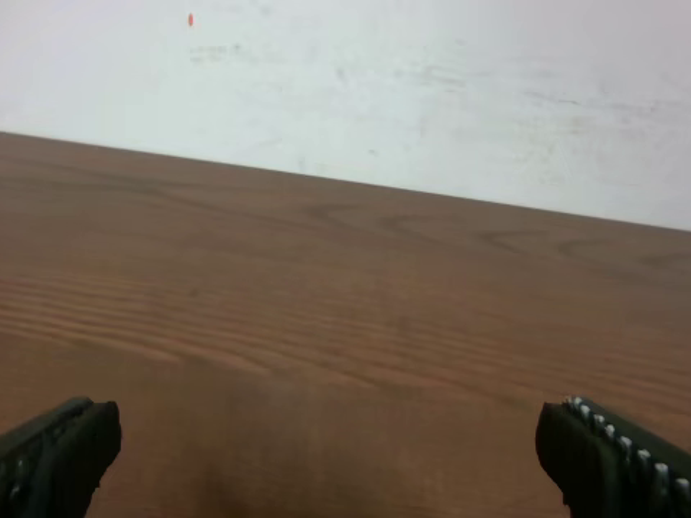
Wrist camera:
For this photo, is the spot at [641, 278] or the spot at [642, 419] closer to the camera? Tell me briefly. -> It looks like the spot at [642, 419] is nearer.
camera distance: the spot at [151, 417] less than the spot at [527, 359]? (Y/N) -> Y.
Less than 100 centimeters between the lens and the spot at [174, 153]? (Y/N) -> Y.
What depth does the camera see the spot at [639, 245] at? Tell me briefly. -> Close to 58.1 centimeters.
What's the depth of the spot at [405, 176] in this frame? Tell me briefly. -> It's 61.0 centimeters away.
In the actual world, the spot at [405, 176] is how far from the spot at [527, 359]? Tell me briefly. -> Estimated: 30.9 centimeters.
